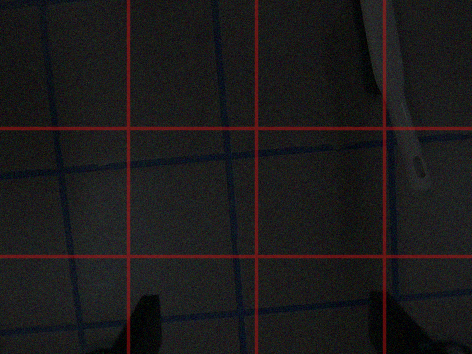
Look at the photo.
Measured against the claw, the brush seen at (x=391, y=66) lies right.
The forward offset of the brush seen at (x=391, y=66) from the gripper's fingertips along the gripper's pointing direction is 0.297 metres.
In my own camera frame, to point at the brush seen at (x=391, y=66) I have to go up.
